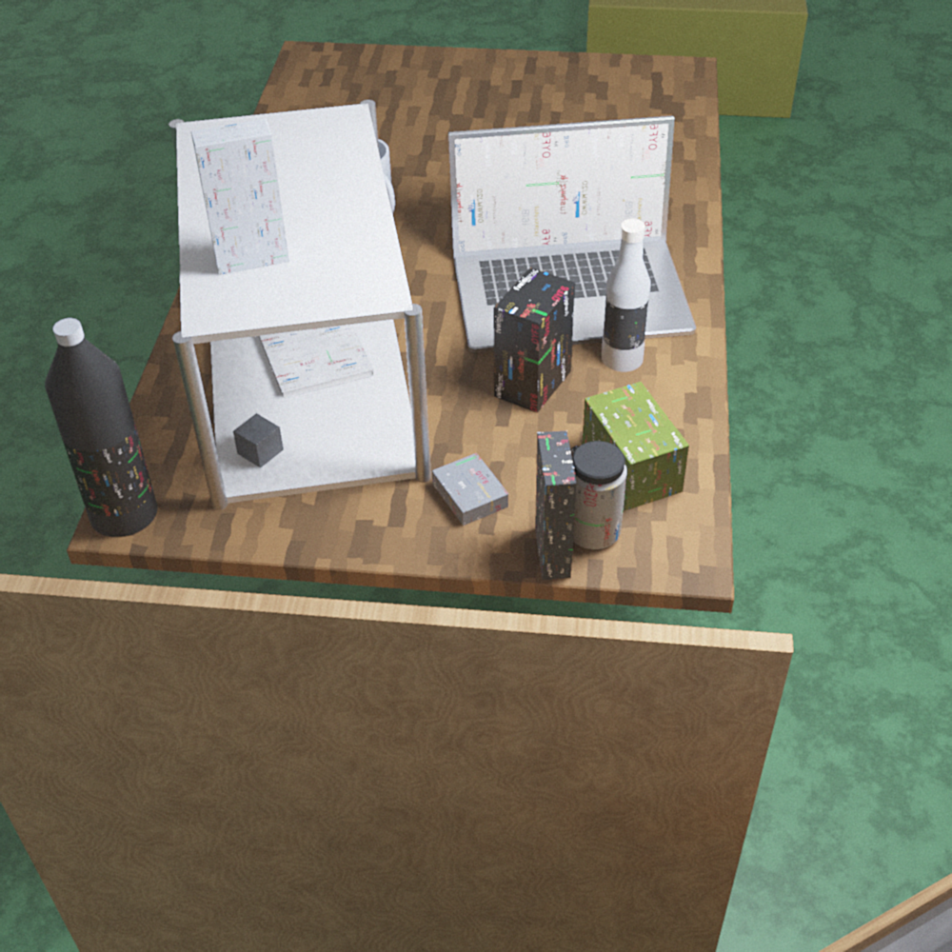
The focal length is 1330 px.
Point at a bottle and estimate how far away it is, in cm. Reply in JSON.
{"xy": [626, 303], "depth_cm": 181.8}
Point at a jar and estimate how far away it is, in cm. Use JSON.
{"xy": [598, 494], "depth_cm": 159.4}
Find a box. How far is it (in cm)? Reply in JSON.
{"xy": [533, 339], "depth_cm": 175.8}
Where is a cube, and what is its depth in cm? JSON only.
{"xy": [258, 440], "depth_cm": 174.0}
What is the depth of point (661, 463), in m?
1.679
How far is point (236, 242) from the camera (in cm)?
159.0
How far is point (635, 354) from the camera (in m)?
1.889
